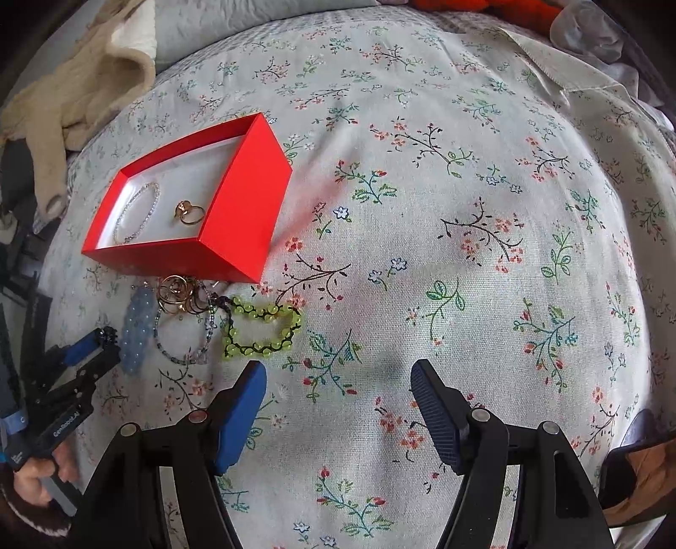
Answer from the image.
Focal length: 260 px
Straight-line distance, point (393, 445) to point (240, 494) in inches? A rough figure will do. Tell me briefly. Straight line: 4 inches.
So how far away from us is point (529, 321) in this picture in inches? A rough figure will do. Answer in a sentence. Its depth is about 5 inches.
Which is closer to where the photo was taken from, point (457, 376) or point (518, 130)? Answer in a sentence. Point (457, 376) is closer.
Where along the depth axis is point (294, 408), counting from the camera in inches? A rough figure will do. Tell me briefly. About 5 inches.
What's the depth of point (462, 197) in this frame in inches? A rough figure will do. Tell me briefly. Somewhere near 6 inches.
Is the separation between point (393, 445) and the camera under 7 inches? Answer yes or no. Yes.
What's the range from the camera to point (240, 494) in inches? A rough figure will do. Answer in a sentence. The depth is 4 inches.
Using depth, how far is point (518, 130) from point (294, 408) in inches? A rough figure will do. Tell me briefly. About 11 inches.
